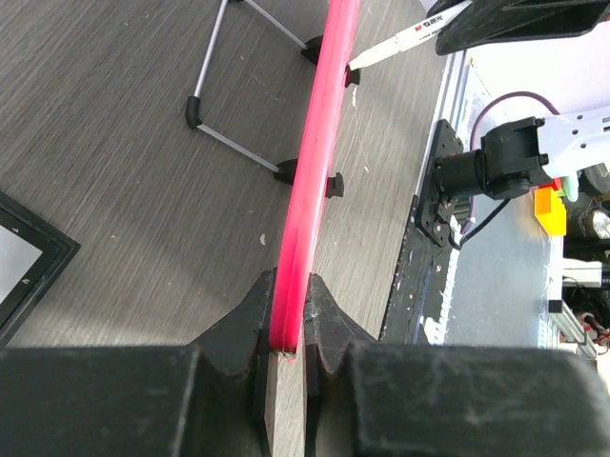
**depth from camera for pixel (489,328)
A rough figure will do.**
26 inches

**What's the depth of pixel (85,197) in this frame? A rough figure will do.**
11 inches

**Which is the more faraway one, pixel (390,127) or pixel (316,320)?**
pixel (390,127)

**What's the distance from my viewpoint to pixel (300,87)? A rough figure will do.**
17 inches

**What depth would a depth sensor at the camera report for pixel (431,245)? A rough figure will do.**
23 inches

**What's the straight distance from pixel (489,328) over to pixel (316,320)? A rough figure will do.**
26 inches

